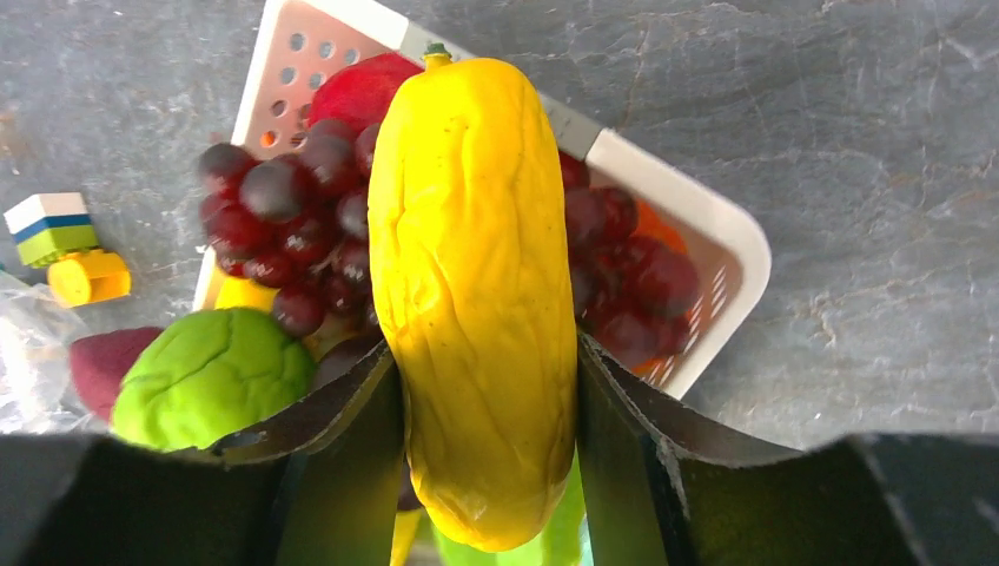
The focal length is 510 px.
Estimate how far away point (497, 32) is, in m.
0.246
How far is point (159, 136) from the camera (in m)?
0.376
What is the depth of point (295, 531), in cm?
6.1
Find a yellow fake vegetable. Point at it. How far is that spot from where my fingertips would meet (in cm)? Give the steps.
Where the fingertips would meet: at (491, 342), depth ≈ 15.0 cm
Yellow fake vegetable: at (472, 260), depth ≈ 10.8 cm
Forward = object depth - fingertip depth = 10.8 - 15.0 = -4.2 cm
Right of the fingertips ≈ -0.3 cm
Down from the fingertips ≈ -2.2 cm
Straight-line distance = sqrt(forward^2 + right^2 + down^2) = sqrt((-4.2)^2 + (-0.3)^2 + (-2.2)^2) = 4.8 cm
